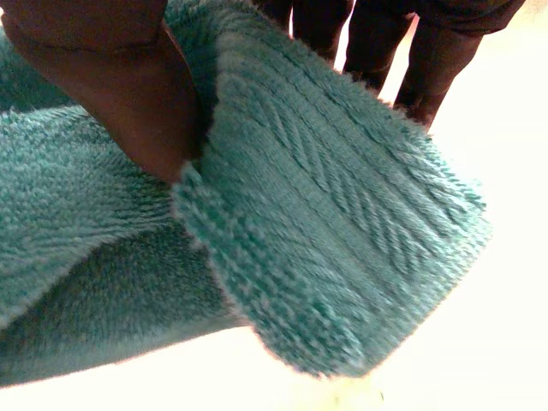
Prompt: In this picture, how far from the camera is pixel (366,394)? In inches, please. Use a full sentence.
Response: From the viewpoint of this photo, pixel (366,394) is 24.2 inches away.

